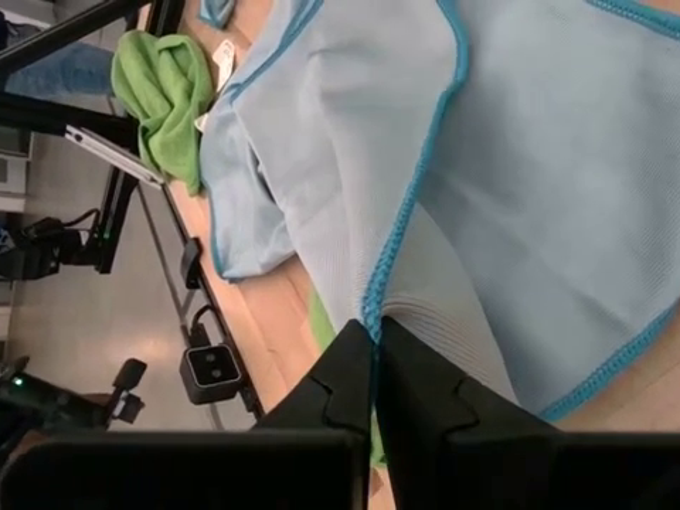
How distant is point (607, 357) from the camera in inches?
7.56

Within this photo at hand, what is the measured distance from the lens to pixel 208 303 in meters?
0.498

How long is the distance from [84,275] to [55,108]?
4.286 m

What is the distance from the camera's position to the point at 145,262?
10.082 feet

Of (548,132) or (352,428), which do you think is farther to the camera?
(548,132)

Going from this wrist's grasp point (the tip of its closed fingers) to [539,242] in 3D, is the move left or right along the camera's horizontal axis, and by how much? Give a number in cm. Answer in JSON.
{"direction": "right", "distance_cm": 8.4}

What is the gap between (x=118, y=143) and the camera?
2.108 feet

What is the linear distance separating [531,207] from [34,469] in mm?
217

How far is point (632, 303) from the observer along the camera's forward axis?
18.7cm

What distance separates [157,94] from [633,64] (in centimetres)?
50.7

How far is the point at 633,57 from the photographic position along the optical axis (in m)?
0.187

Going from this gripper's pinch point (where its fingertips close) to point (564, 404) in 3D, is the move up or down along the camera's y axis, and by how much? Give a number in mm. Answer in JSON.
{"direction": "down", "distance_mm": 46}

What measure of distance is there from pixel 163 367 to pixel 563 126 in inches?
114.65

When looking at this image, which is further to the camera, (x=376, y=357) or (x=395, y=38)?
(x=395, y=38)

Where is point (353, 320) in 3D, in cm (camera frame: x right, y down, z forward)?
(0.3, 1.5, 10.2)

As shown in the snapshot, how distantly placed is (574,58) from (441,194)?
0.277ft

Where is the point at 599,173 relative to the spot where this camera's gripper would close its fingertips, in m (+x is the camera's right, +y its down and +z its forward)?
(0.101, -0.053, 0.084)

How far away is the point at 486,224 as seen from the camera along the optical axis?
0.230 m

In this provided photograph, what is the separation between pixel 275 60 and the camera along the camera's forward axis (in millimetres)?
373

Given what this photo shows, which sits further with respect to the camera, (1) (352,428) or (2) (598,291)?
(2) (598,291)

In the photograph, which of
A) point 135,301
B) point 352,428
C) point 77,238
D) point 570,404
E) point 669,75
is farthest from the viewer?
point 135,301

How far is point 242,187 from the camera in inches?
16.51

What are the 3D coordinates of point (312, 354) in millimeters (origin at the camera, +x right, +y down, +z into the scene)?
(-22, 78, 355)

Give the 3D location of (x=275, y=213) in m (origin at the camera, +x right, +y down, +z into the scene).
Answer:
(-0.053, -0.034, 0.373)

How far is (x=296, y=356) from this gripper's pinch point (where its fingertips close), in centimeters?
27.3

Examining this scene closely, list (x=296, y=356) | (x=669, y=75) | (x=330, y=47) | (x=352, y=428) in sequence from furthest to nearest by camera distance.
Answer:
1. (x=296, y=356)
2. (x=330, y=47)
3. (x=669, y=75)
4. (x=352, y=428)

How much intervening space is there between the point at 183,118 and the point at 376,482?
40.3 centimetres
